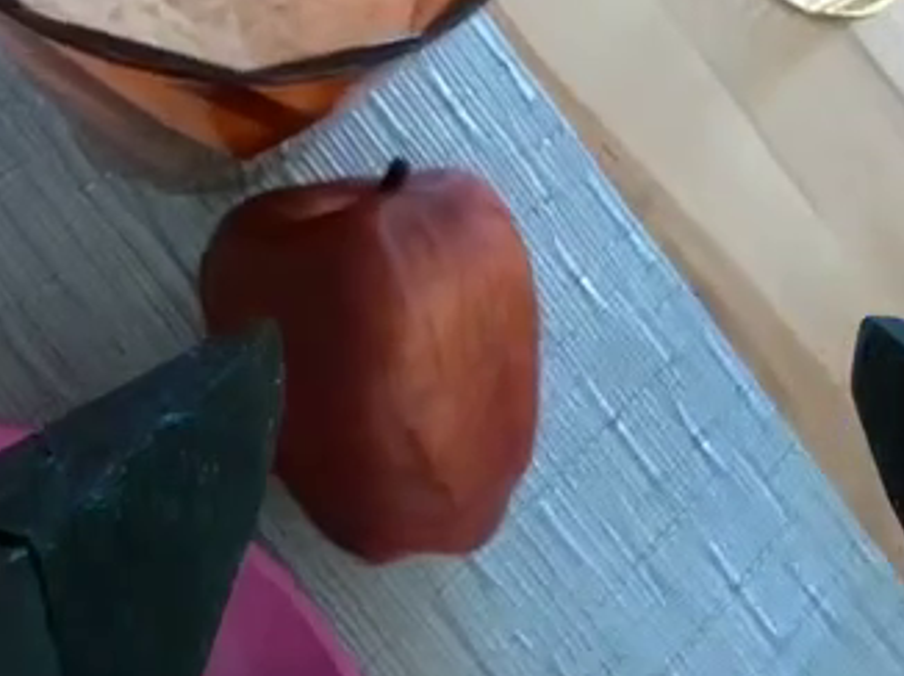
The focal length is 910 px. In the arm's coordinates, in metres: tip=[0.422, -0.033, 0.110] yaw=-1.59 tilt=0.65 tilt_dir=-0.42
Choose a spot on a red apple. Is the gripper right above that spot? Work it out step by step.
Red apple: at (378, 261)
Spot straight below the gripper: (476, 387)
Gap right in the image ≈ -0.018 m
Gap up in the image ≈ 0.021 m
Image right, in the arm's axes = (cos(yaw), sin(yaw)) = (cos(-1.59), sin(-1.59)) = (-0.019, -1.000)
Image up, in the arm's axes = (-sin(yaw), cos(yaw)) = (1.000, -0.019)
Move = gap right × image right + gap up × image up = -0.018 × (-0.019, -1.000) + 0.021 × (1.000, -0.019) = (0.021, 0.018) m
Goal = tip + move = (0.422, -0.033) + (0.021, 0.018) = (0.443, -0.015) m
Length of the move = √(0.021² + 0.018²) = 0.028 m
Lined up (within 0.02 m)? 0.028 ≥ 0.02, so no
